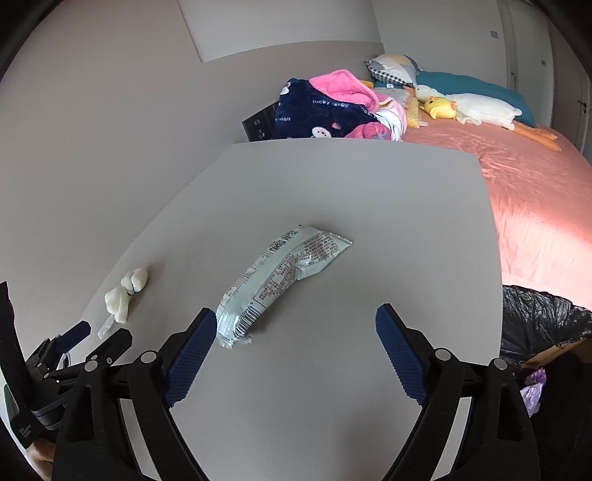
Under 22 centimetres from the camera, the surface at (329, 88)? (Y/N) N
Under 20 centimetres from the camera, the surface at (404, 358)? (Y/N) Y
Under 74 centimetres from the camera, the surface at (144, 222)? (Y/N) Y
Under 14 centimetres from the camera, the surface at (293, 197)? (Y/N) N
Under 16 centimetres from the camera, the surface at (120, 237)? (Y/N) N
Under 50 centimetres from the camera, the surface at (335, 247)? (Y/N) Y
